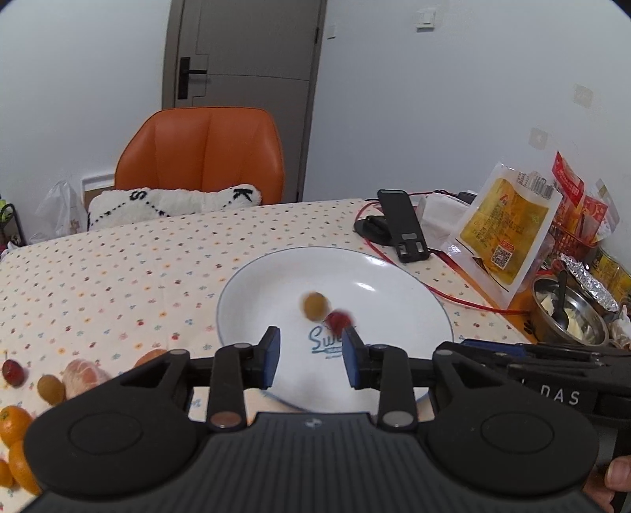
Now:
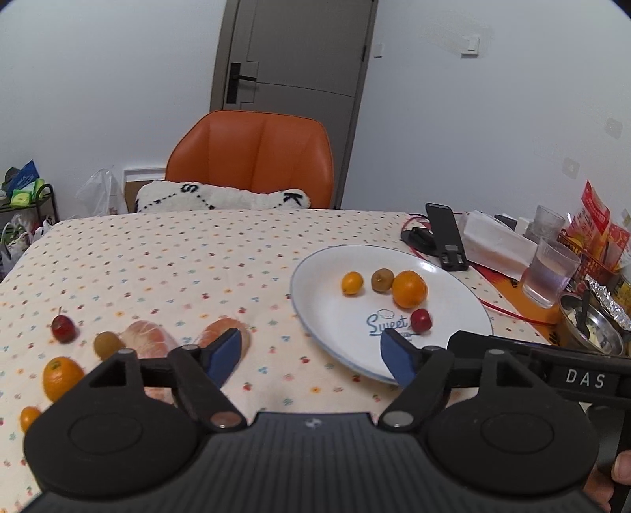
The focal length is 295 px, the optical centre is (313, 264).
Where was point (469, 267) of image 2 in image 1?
[431, 255]
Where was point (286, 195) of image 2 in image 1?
[236, 192]
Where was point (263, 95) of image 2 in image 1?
[215, 87]
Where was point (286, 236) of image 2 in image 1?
[227, 242]
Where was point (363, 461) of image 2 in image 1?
on the gripper
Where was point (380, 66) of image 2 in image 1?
[334, 46]
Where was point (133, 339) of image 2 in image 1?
[71, 380]
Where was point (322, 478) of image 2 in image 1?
on the gripper
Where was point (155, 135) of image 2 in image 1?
[110, 140]
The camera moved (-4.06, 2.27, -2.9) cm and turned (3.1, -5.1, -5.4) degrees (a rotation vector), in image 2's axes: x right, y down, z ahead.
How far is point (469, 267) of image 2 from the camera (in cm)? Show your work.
In image 1: (431, 255)
Lens distortion: too large to triangulate
Estimated depth ≈ 44.1 cm
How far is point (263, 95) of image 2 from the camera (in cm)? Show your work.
In image 1: (215, 87)
Lens distortion: too large to triangulate
Estimated depth ≈ 142.5 cm
